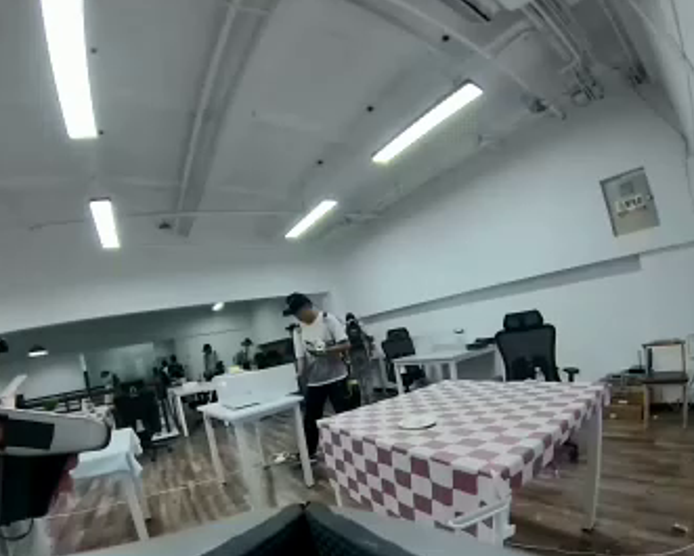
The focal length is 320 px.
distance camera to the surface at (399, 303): 4.894 metres.
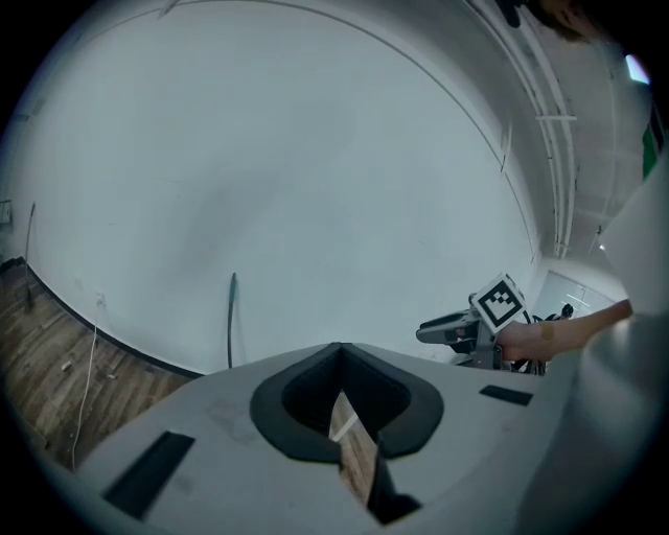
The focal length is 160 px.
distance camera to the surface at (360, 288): 0.756 metres.
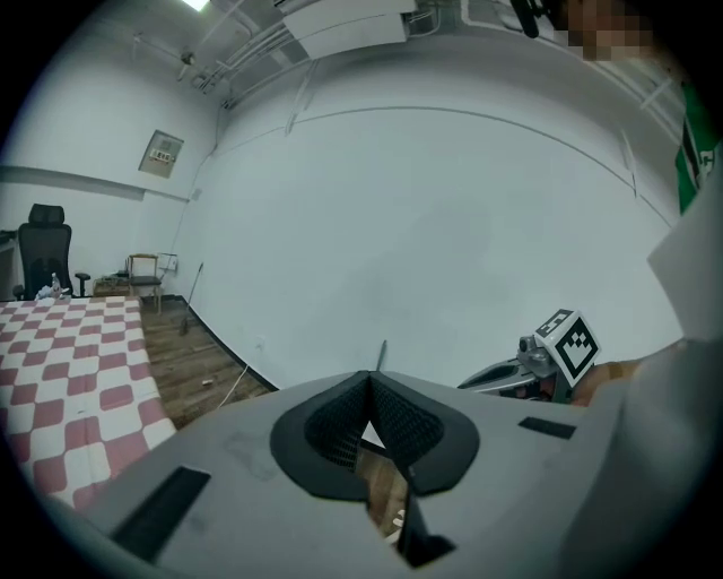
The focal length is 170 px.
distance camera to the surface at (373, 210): 0.831 metres.
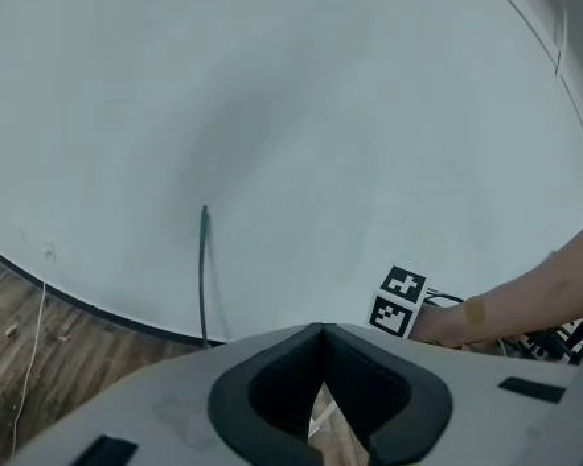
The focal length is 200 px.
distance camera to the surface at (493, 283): 0.923 metres.
